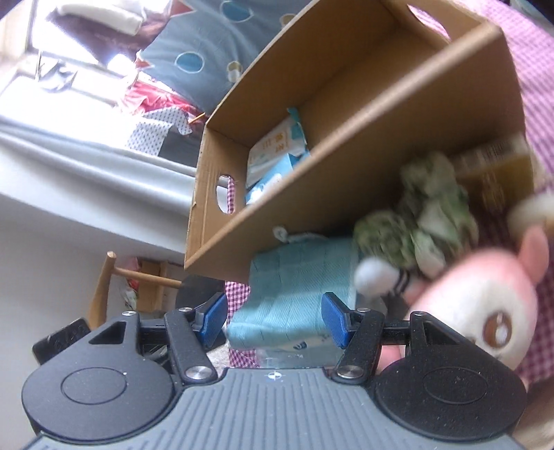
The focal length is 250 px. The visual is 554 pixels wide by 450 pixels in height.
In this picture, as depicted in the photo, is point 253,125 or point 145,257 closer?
point 253,125

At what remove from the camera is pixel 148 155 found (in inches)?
44.87

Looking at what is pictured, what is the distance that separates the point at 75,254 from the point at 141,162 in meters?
0.761

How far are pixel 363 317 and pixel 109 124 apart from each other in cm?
232.6

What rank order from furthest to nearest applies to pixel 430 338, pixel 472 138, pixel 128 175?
pixel 128 175 → pixel 472 138 → pixel 430 338

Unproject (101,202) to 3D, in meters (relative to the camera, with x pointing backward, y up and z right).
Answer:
(-1.019, 0.158, -0.827)

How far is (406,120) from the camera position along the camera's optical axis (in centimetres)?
11.8

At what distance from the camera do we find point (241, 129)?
0.424 m

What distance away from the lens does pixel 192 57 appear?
1435 millimetres

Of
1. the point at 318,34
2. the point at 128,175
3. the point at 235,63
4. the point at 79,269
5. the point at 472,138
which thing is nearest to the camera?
the point at 472,138

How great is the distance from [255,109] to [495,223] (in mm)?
375

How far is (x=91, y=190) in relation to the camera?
990mm

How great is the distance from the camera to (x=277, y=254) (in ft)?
0.771

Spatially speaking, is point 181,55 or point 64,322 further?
point 181,55

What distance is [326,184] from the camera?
0.554ft

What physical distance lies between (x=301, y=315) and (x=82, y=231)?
1276mm

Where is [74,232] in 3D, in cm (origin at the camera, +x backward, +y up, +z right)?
(-102.9, 1.6, -102.7)

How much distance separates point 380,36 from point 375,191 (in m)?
0.279

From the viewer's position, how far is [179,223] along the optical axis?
4.126 ft

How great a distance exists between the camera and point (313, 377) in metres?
0.056

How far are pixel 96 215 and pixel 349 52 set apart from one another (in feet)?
3.910

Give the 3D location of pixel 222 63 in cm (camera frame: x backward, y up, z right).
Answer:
(-150.9, 121.9, -38.0)
